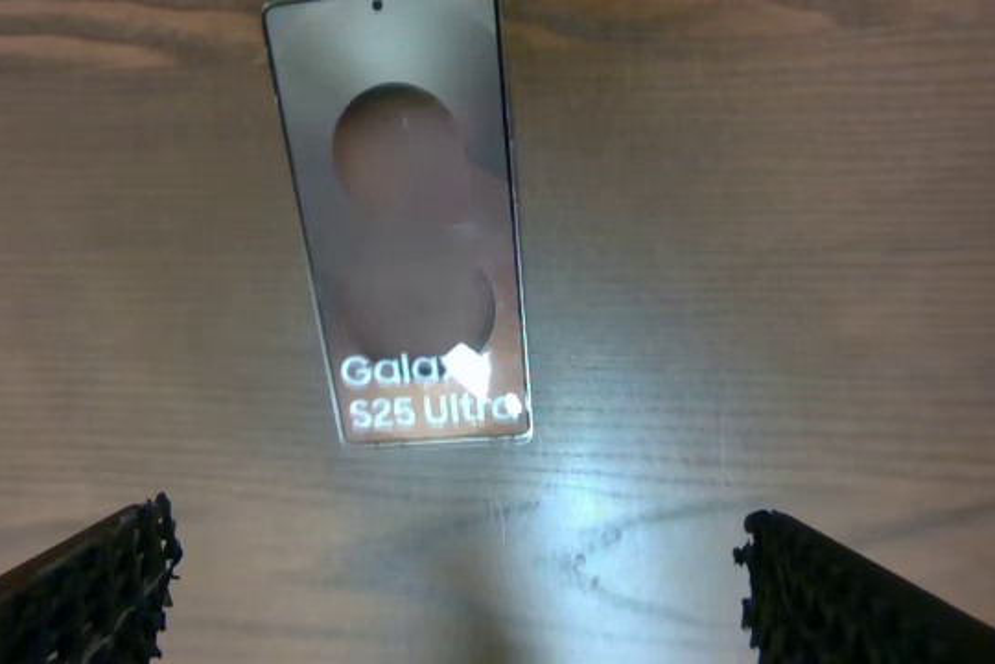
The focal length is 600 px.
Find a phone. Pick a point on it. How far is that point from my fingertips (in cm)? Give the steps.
Where the fingertips would meet: pixel (466, 544), depth ≈ 9.5 cm
Phone: pixel (387, 65), depth ≈ 19.9 cm
Ahead = object depth - fingertip depth = 19.9 - 9.5 = 10.4 cm
Right of the fingertips ≈ -2.7 cm
Down from the fingertips ≈ -12.3 cm
Straight-line distance = √(ahead² + right² + down²) = √(10.4² + (-2.7)² + (-12.3)²) = 16.3 cm
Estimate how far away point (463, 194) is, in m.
0.212
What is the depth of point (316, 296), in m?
0.227
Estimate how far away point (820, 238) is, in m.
0.216
